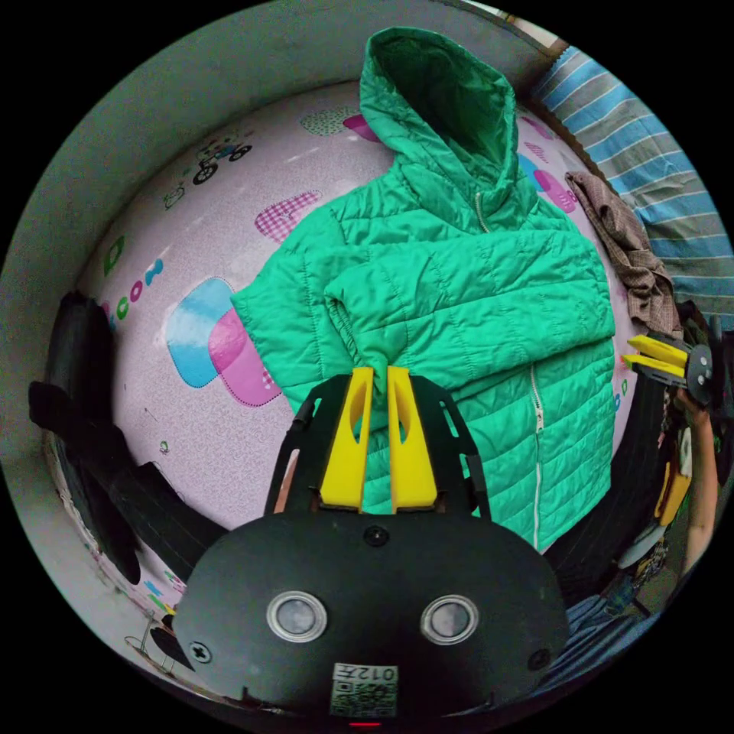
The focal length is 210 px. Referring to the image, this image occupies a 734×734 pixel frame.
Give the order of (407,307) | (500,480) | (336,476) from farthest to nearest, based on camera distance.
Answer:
(500,480) → (407,307) → (336,476)

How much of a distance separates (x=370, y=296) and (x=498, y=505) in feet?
0.94

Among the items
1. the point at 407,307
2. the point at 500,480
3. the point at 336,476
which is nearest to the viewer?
the point at 336,476

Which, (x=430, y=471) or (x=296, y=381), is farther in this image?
(x=296, y=381)

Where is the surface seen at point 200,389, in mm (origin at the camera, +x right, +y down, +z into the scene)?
(-215, 19, 219)

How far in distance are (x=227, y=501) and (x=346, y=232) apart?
0.37 m

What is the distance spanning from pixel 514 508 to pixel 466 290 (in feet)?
0.95

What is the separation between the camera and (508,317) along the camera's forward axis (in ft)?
0.61

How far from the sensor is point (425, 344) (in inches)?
7.22

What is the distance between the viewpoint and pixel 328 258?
177mm

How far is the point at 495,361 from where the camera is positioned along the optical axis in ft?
0.61

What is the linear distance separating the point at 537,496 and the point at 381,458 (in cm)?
27.3

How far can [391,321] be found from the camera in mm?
172

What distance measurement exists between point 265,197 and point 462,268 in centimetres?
27.9

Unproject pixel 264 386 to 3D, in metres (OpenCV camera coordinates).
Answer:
(-0.121, 0.014, 0.225)

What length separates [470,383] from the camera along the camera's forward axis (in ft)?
0.67

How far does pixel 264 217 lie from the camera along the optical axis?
0.22 m

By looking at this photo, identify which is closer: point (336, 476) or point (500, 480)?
point (336, 476)

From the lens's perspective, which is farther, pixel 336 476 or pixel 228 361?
pixel 228 361

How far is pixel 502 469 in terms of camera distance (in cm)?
21.4

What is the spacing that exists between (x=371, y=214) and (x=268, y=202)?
155 millimetres

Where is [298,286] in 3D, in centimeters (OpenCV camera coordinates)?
(-6.4, -7.7, 17.3)

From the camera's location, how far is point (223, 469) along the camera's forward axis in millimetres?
223
